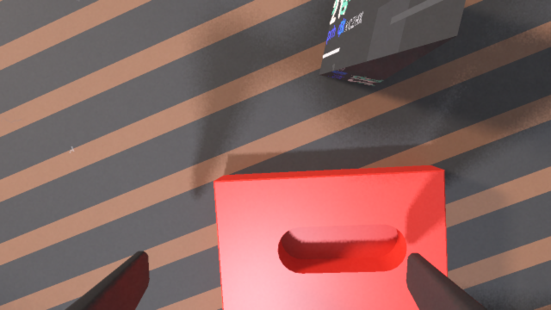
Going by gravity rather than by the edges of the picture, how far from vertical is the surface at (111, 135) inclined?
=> 90 deg.
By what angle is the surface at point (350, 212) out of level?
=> 0 deg.
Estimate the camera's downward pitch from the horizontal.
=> 83 deg.
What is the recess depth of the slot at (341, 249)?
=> 17 mm.
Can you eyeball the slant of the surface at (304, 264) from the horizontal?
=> 90 deg.
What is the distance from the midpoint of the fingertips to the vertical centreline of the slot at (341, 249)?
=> 23 mm.
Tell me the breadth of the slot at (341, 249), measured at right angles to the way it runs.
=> 19 mm.
